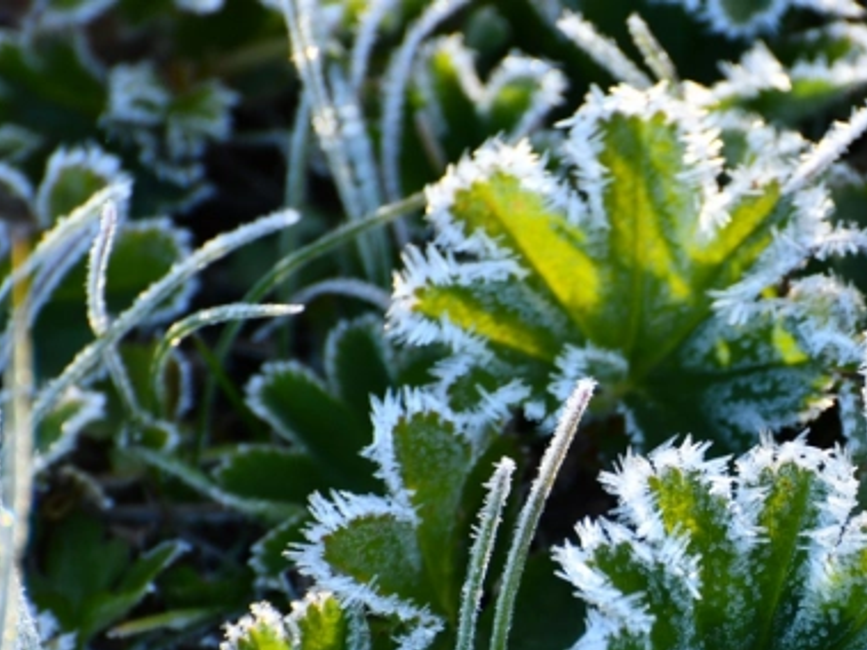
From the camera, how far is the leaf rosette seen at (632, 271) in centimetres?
26.7
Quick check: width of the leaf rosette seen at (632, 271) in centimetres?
4.8
